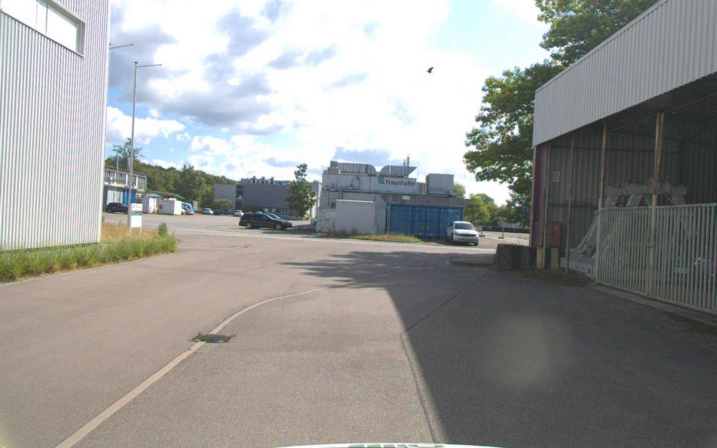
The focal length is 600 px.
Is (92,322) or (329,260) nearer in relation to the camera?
(92,322)

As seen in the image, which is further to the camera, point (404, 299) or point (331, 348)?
point (404, 299)

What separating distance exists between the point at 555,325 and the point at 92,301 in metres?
7.32

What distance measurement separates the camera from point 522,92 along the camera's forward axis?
28532 mm

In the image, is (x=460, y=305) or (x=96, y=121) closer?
(x=460, y=305)

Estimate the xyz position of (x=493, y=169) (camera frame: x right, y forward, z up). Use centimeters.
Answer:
(623, 2902, 234)

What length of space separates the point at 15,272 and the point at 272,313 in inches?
192

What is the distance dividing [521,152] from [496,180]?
9.88ft

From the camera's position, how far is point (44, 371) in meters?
5.71

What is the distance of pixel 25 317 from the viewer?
8102 mm

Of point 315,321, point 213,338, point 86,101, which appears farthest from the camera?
point 86,101

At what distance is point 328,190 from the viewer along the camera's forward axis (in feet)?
180

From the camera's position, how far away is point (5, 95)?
1446cm

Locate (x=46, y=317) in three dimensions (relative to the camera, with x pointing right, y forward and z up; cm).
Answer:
(-433, 823, -127)

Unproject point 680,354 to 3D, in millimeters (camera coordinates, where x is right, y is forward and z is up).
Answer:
(3776, 7194, -1527)

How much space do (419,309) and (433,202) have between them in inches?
1521

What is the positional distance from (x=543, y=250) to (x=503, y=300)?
27.6 feet

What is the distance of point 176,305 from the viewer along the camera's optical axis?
32.8ft

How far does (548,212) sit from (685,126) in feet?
18.1

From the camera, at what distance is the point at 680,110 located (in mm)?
20020

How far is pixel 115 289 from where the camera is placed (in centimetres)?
1122

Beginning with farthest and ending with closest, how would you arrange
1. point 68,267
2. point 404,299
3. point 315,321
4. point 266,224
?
point 266,224, point 68,267, point 404,299, point 315,321

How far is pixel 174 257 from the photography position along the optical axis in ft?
60.9
